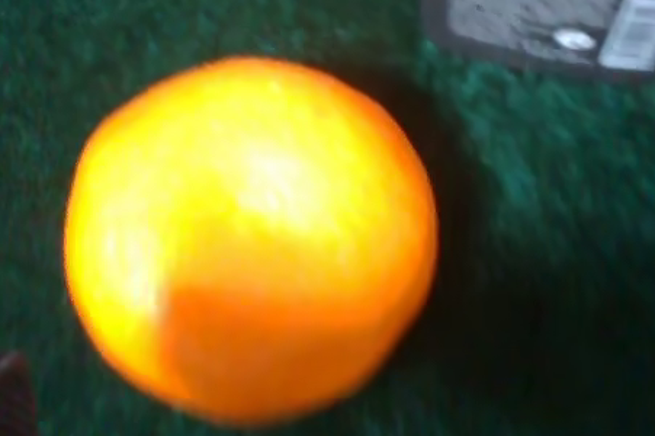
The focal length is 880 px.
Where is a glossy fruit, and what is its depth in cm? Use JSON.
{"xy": [251, 236], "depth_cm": 15.9}
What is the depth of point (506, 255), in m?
0.211
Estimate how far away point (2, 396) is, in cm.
10.7
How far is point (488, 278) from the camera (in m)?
0.210
